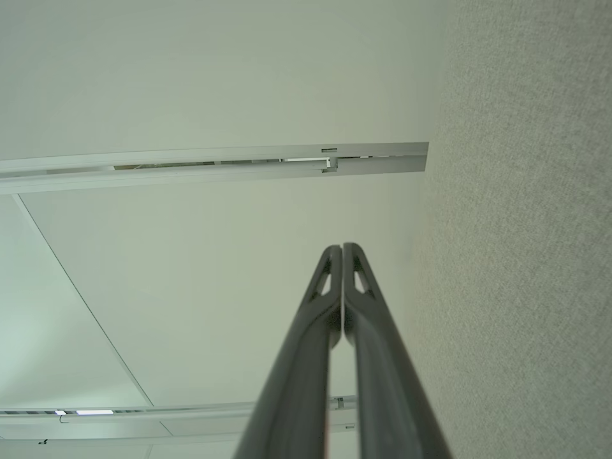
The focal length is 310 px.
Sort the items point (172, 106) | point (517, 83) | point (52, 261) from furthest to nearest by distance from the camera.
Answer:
1. point (52, 261)
2. point (172, 106)
3. point (517, 83)

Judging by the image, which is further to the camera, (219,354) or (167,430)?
(167,430)

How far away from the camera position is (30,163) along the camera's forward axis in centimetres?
75.9

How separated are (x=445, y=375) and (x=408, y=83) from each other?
551 millimetres

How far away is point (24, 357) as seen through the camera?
3.814 ft

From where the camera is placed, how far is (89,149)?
2.441ft

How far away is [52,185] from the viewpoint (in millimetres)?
775

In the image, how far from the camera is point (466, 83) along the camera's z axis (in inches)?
10.68

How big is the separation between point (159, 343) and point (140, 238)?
0.448 metres

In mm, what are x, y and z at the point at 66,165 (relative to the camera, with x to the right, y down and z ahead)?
(-552, -148, 759)

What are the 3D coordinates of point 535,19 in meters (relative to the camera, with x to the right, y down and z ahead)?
(0.139, -0.128, 0.175)

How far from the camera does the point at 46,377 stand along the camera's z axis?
1230 millimetres

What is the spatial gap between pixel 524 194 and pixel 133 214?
86.9cm

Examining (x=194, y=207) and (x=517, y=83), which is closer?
(x=517, y=83)

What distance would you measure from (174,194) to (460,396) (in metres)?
0.740

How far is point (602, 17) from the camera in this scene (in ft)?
0.423

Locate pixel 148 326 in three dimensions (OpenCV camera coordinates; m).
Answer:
(-0.514, 0.318, 1.075)

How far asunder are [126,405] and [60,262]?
748 millimetres

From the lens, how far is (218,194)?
0.800 metres

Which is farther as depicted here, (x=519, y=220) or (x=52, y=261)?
(x=52, y=261)

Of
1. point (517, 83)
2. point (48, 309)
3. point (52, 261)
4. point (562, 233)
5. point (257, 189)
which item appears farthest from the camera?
point (48, 309)

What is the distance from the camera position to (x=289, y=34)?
1.956 feet

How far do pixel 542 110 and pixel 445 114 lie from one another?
0.162 m
